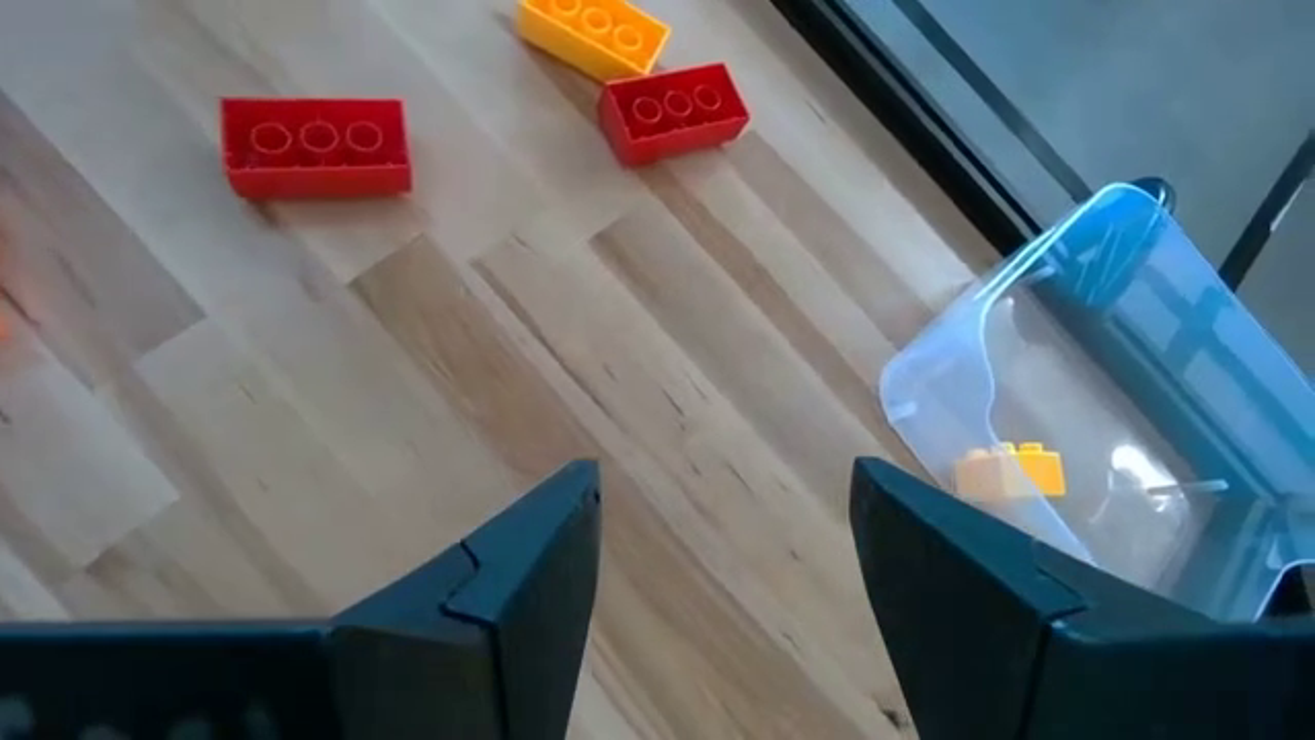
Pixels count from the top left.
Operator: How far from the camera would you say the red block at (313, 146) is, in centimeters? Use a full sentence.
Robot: The estimated depth of the red block at (313, 146) from the camera is 25.4 cm.
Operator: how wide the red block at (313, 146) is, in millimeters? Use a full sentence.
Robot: Edge to edge, the red block at (313, 146) spans 37 mm.
